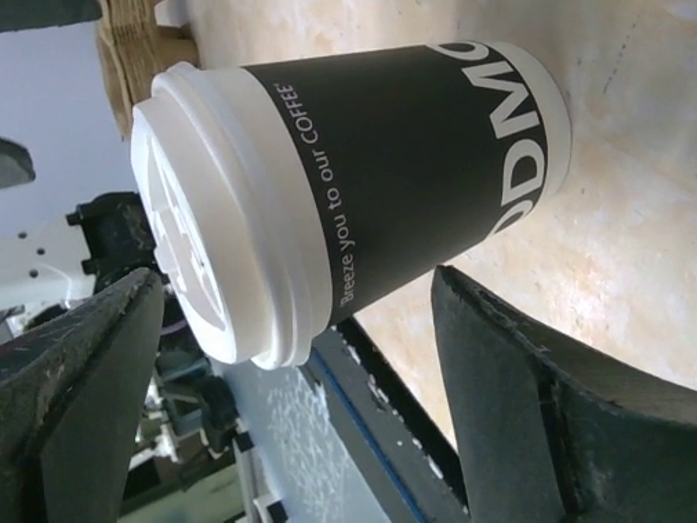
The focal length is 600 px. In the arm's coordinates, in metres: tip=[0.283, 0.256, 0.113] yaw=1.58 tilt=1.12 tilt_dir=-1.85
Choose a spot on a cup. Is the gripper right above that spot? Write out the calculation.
Cup: pixel (334, 167)
Where the gripper would land: (354, 258)
Offset right in the image ≈ -0.008 m
Offset up in the image ≈ 0.024 m
Image right, in the arm's axes = (cos(yaw), sin(yaw)) = (cos(1.58), sin(1.58)) = (-0.009, 1.000)
Image up, in the arm's axes = (-sin(yaw), cos(yaw)) = (-1.000, -0.009)
Move = offset right × image right + offset up × image up = -0.008 × (-0.009, 1.000) + 0.024 × (-1.000, -0.009) = (-0.024, -0.008) m
New position = tip + move = (0.283, 0.256) + (-0.024, -0.008) = (0.259, 0.248) m
Distance to move = √((-0.024)² + (-0.008)²) = 0.025 m
Lined up (within 0.02 m)? 0.025 ≥ 0.02, so no
